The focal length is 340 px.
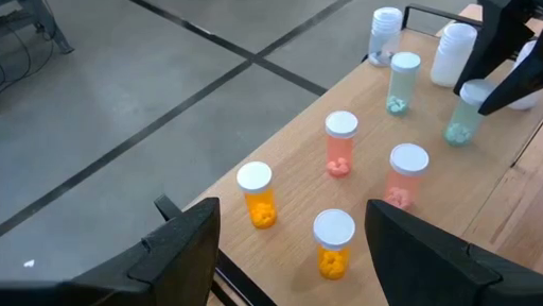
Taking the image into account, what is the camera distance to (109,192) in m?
1.654

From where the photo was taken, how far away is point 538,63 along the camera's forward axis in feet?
0.834

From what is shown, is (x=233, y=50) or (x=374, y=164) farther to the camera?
(x=233, y=50)

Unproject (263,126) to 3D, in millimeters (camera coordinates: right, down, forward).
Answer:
(-43, -139, 1846)

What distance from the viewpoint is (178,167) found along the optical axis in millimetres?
1717

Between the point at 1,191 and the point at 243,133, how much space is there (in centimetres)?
128.6

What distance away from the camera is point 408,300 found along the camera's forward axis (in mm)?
82

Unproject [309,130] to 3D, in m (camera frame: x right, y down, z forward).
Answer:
(0.040, -0.024, 0.370)

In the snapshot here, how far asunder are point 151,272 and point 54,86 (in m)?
2.736

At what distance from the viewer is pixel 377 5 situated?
2.562m

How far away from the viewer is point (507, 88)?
268 mm

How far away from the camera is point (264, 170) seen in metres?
0.261

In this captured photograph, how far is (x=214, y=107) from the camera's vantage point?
1993 millimetres

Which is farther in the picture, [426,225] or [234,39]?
[234,39]

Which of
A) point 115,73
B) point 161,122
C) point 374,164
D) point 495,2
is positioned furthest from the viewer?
point 115,73

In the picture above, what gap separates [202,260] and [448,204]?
0.269 m

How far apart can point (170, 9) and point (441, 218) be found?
3079 millimetres

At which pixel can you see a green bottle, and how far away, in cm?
(403,82), 34.2 cm
